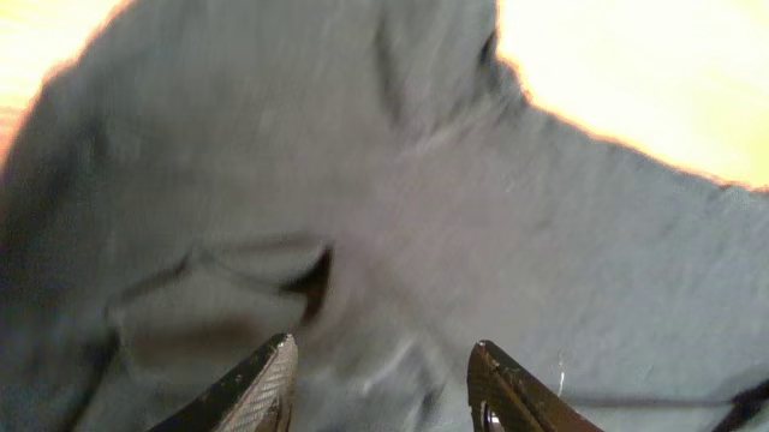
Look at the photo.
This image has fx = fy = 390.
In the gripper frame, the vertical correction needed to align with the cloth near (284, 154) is 2.9 centimeters up.
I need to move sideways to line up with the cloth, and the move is 3.7 centimeters left.
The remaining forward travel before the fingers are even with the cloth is 7.1 centimeters.
